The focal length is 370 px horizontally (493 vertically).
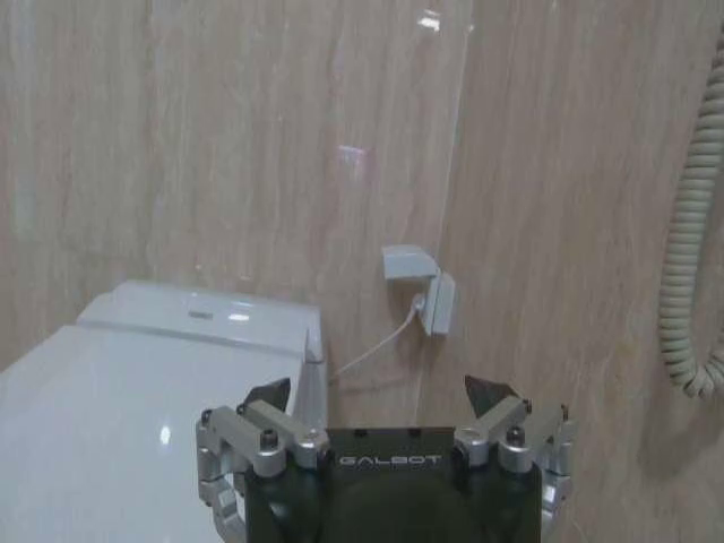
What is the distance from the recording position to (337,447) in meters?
0.139

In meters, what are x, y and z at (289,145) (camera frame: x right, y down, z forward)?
(-0.176, -0.229, 0.858)

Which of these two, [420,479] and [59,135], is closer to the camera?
[420,479]

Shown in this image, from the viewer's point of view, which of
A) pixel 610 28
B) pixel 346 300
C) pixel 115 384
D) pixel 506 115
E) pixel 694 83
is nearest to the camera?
pixel 694 83

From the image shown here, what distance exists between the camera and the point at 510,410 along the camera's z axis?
0.152 meters

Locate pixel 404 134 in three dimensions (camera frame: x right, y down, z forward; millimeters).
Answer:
(95, -253, 874)

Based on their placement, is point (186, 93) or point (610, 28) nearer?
point (610, 28)

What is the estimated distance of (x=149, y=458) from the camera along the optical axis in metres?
0.450

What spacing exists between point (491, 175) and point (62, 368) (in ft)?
2.357

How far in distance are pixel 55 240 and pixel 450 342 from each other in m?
0.920

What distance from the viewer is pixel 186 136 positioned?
84.0 centimetres

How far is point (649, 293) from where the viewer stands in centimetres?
32.2

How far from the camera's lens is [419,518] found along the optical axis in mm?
110

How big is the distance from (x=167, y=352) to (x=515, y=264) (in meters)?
0.542

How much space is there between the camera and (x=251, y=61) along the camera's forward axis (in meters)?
0.828

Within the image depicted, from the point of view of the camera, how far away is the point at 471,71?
82.6cm

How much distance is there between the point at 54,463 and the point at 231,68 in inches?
25.79

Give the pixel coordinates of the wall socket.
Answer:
[421,289]
